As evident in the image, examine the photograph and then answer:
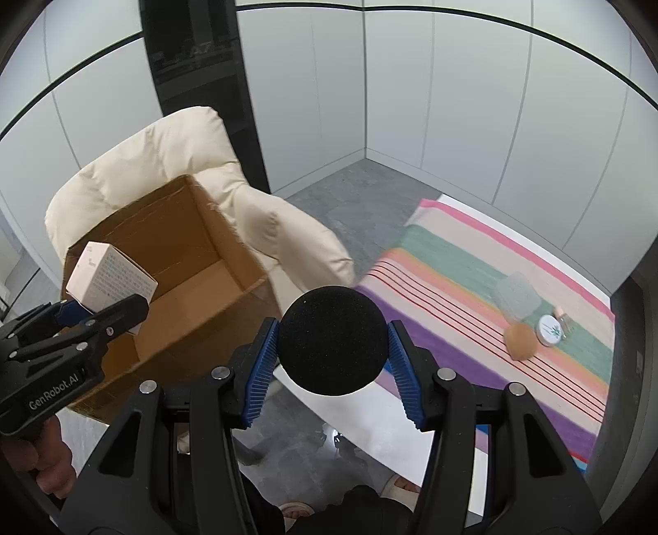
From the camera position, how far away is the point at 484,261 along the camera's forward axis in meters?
0.424

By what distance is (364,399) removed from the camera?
0.292m

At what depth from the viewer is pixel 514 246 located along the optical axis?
44.4cm

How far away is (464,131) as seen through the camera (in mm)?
1007

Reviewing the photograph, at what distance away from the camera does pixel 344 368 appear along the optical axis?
10.4 cm

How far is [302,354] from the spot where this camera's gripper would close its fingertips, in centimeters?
2.7

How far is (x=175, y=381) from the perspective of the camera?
19.7cm

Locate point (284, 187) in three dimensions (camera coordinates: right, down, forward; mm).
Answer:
(-242, -387, 1315)

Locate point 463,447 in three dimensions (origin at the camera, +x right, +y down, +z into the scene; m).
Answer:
(0.032, 0.045, 0.042)

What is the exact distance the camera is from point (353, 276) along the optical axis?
407mm

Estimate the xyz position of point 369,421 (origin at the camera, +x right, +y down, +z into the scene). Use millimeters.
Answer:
(50, 205, 271)

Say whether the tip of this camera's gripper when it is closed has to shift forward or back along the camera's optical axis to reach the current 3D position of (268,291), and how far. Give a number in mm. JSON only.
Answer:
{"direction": "forward", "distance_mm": 96}

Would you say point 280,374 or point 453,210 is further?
point 453,210

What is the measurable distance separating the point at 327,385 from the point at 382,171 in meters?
1.562

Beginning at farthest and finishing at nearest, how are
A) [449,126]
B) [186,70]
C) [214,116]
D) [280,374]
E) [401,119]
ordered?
1. [401,119]
2. [449,126]
3. [186,70]
4. [214,116]
5. [280,374]

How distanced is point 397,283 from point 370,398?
0.627 feet

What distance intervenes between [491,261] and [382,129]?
125.4cm

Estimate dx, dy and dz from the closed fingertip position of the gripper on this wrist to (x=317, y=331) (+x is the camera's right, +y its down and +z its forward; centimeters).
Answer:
(-0.6, -0.5, -2.0)

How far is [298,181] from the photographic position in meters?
1.361

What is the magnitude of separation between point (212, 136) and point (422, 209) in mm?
508

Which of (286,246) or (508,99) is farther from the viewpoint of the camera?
(508,99)

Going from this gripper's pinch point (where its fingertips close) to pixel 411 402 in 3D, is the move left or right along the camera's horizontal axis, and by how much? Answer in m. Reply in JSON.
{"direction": "right", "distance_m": 0.026}

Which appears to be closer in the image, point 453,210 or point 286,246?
point 286,246

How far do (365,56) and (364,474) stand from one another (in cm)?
187.3

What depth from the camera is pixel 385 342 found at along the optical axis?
0.351 feet

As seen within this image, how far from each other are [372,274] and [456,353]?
0.617 ft

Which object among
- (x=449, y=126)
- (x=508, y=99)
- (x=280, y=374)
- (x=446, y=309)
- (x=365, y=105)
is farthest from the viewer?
(x=365, y=105)
